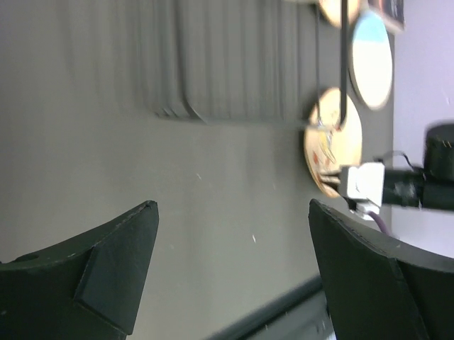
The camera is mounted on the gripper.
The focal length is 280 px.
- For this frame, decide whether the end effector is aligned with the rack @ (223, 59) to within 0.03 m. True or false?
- False.
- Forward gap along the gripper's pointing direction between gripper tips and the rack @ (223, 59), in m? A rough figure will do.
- 0.27 m.
